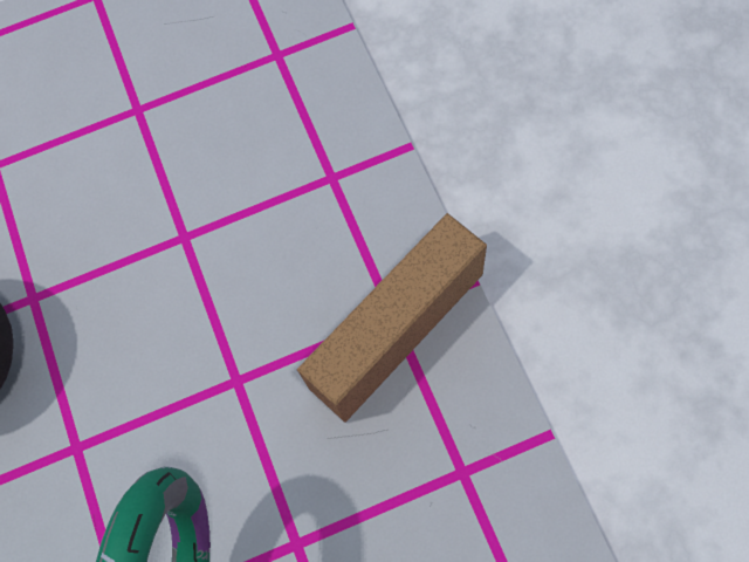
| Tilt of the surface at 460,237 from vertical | 90° |
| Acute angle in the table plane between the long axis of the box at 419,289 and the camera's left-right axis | 47° |
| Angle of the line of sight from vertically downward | 20° |
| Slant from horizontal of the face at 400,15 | 0° |
